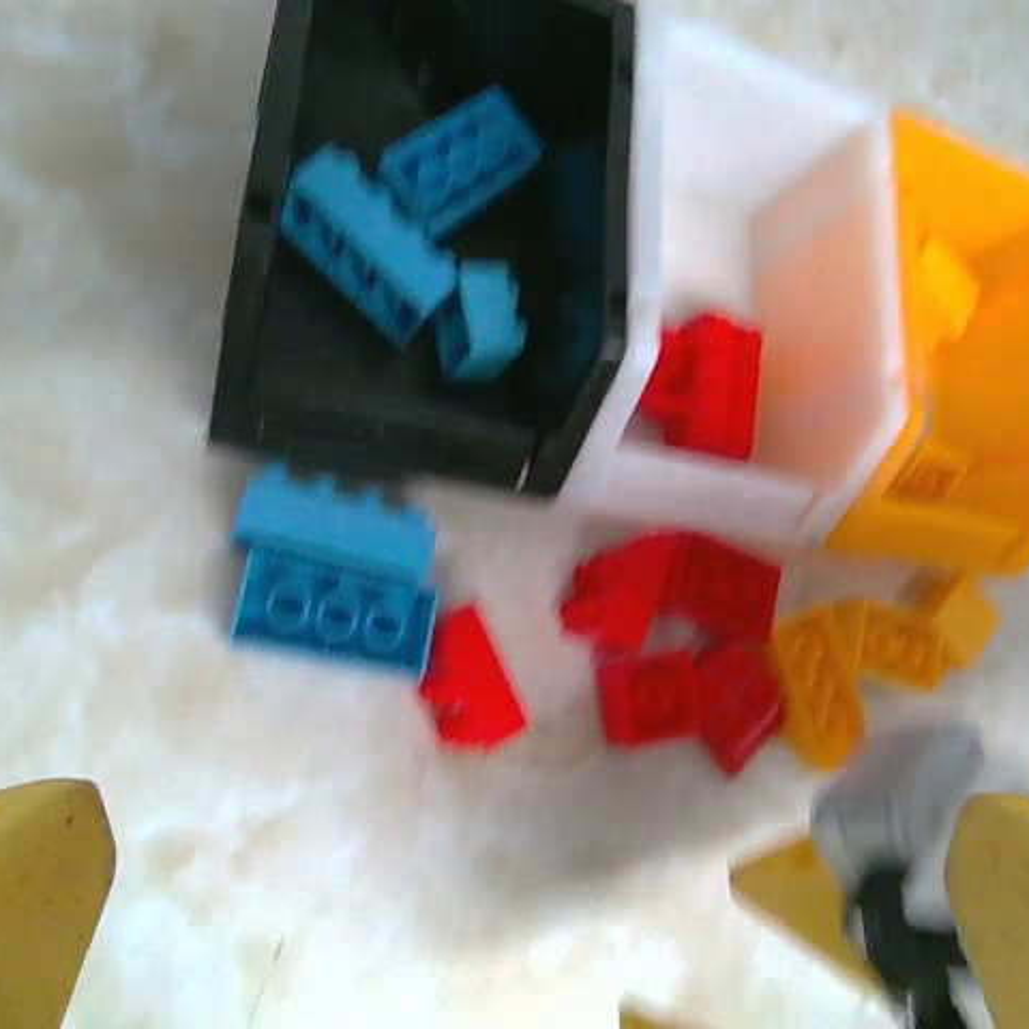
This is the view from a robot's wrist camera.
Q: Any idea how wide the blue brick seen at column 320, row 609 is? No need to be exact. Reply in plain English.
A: Edge to edge, the blue brick seen at column 320, row 609 spans 1 inch.
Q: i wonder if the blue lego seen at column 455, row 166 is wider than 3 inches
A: no
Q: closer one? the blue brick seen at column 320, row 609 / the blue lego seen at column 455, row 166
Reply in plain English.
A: In the depth comparison of the blue brick seen at column 320, row 609 and the blue lego seen at column 455, row 166, the closer one is the blue brick.
